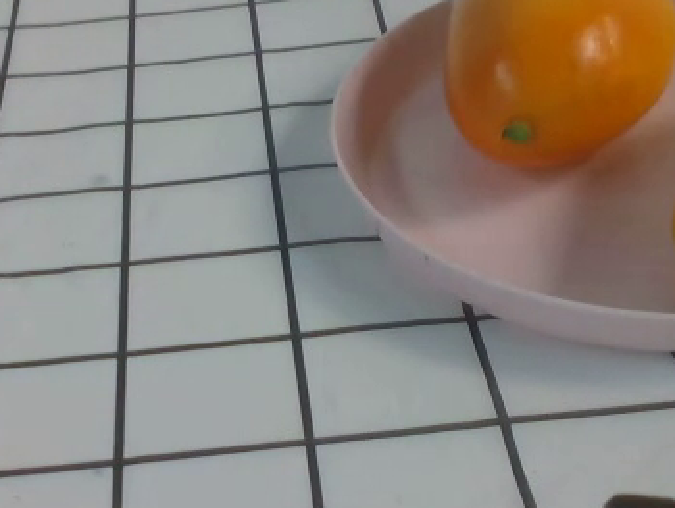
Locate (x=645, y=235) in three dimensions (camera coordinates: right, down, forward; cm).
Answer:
(8.7, -0.5, 34.0)

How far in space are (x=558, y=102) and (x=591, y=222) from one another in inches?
1.61

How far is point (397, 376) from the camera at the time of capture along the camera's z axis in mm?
306

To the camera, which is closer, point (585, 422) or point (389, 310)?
point (585, 422)

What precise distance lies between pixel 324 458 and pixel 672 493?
81 millimetres

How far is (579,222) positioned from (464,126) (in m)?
0.044

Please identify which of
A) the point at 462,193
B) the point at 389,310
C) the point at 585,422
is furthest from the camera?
the point at 462,193

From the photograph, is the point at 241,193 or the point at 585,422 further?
the point at 241,193

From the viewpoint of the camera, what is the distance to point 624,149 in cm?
37.4

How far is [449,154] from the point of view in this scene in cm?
37.7

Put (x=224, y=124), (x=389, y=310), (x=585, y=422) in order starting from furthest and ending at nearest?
(x=224, y=124) → (x=389, y=310) → (x=585, y=422)

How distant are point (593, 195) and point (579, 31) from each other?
0.177ft

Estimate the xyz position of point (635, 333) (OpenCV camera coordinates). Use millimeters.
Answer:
(72, 20, 290)

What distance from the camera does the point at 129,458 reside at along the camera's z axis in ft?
0.946

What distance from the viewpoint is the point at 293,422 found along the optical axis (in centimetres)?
29.5

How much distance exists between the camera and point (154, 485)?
28.1cm

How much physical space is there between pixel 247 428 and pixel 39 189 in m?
0.136

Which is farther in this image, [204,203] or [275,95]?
[275,95]

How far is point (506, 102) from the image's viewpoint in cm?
32.9

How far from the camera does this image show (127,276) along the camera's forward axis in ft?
1.133

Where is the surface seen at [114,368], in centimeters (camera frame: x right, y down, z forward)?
(-6.1, 3.1, 31.5)

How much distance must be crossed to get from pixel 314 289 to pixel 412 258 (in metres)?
0.032

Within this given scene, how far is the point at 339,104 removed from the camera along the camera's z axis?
0.367m
